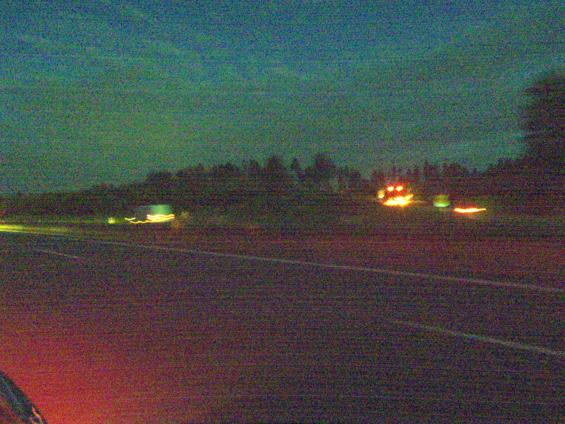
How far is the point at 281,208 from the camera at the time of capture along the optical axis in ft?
154

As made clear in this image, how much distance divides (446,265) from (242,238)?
792cm

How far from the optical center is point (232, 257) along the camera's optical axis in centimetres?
1223

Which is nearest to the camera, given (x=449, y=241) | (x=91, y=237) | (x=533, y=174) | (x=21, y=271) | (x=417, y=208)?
(x=449, y=241)

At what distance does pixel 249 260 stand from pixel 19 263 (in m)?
7.49

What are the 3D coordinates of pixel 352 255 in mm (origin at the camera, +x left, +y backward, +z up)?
(-2145, -10680, -1292)

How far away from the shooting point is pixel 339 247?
1117 centimetres

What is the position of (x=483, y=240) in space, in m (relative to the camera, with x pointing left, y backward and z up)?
(-4.86, -8.47, -0.67)

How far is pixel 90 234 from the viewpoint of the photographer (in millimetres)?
25163

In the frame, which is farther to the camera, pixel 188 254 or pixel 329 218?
pixel 329 218

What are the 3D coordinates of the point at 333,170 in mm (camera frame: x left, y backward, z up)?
(-7202, -50005, 5780)

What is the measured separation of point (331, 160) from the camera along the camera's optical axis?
5049cm

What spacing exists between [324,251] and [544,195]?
4549 cm

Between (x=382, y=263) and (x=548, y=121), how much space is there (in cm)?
4516

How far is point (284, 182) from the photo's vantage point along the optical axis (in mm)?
55729

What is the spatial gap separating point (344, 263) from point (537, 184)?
154 feet

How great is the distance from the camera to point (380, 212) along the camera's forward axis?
113 feet

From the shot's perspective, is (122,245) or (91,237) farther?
(91,237)

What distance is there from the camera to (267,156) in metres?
56.8

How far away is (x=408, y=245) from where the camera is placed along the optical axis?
9695 millimetres

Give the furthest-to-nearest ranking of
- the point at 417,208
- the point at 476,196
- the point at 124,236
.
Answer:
the point at 476,196, the point at 417,208, the point at 124,236

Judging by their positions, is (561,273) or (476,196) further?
(476,196)

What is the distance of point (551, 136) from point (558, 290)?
48.1 m
